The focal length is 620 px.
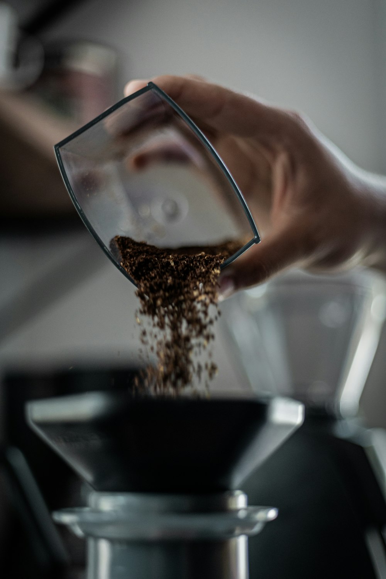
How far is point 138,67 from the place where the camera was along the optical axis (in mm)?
1310

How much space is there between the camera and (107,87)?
1.04 meters

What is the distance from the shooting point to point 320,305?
2.70 feet

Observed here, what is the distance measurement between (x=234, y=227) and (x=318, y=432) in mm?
174

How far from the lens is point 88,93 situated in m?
0.95

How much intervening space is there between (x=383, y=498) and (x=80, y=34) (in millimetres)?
1195

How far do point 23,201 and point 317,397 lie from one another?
0.58 meters

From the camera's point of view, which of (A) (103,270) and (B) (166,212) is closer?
(B) (166,212)

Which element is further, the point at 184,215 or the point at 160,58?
the point at 160,58

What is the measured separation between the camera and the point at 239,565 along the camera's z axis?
0.35 metres

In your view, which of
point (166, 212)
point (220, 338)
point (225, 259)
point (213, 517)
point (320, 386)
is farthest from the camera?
point (220, 338)

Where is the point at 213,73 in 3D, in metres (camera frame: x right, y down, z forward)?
(0.04, -0.43, 1.25)

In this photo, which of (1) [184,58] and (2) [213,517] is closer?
(2) [213,517]

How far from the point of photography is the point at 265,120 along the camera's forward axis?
0.43 m

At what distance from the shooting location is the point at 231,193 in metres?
0.43

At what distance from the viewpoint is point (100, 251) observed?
49.6 inches

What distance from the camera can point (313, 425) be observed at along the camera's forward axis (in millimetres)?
511

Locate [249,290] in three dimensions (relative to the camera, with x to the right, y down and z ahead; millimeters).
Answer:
(73, 1, 802)

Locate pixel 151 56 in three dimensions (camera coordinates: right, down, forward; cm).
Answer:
(-9, -49, 130)

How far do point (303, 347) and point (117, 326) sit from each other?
1.76ft

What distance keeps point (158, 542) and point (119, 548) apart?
24 mm

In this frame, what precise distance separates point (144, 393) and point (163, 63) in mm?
1041

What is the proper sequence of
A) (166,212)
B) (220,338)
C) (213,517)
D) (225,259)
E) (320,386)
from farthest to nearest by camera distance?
(220,338), (320,386), (166,212), (225,259), (213,517)
